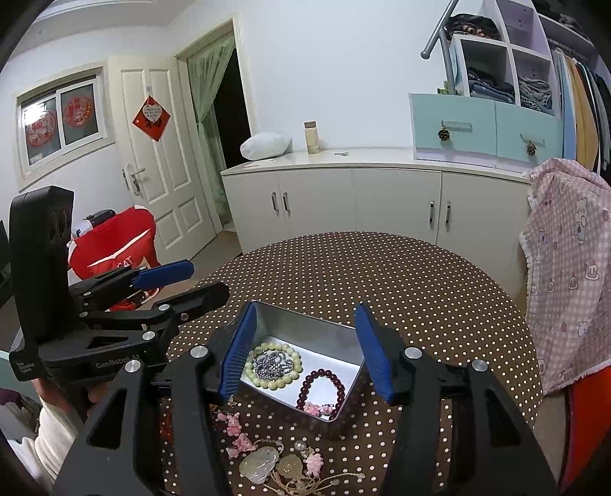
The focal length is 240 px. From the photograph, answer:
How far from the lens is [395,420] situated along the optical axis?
170 mm

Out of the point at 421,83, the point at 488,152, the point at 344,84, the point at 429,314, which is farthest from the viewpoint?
the point at 344,84

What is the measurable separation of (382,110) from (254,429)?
1395mm

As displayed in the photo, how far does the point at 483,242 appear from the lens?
30.54 inches

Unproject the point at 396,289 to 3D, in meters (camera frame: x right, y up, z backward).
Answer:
(0.137, -0.060, -0.333)

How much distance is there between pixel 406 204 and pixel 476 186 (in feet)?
1.000

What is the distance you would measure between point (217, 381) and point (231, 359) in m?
0.014

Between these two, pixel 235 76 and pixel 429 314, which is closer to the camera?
pixel 429 314

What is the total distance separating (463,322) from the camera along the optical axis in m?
0.249

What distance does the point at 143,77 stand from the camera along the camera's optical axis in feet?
3.889

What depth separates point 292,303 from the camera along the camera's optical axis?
344 millimetres

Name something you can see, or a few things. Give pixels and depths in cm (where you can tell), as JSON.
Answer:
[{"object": "dark red bead bracelet", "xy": [323, 385]}, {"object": "small pink charm", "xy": [315, 409], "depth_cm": 19.3}, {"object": "silver metal tin", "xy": [317, 334], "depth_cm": 23.6}, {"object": "red bag", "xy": [115, 243], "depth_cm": 77.3}]

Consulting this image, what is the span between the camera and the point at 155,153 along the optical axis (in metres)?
1.519

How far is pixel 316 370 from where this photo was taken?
0.777 feet

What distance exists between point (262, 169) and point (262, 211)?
236mm

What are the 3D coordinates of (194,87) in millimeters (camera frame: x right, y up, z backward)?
(-1071, 1568, -1715)

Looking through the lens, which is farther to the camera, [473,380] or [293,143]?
[293,143]

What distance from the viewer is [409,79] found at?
0.923m
